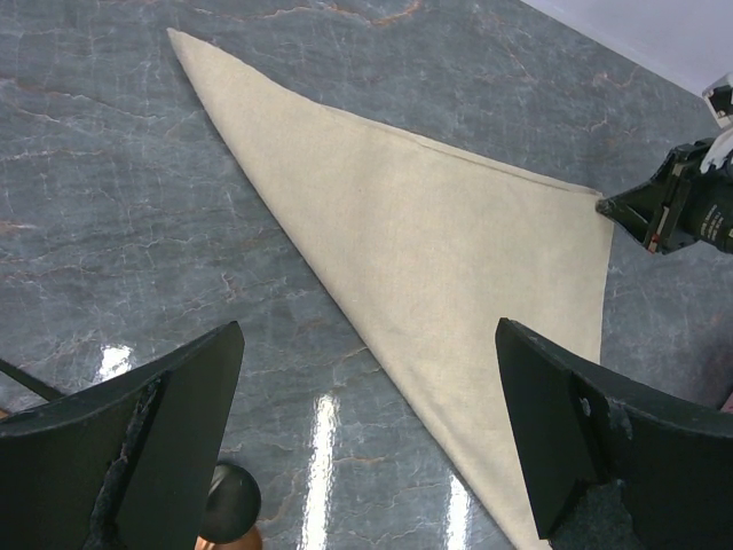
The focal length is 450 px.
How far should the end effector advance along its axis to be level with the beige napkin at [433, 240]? ~9 inches
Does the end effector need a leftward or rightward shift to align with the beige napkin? Right
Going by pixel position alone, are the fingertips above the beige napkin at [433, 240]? No
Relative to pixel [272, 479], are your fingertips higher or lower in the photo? Higher
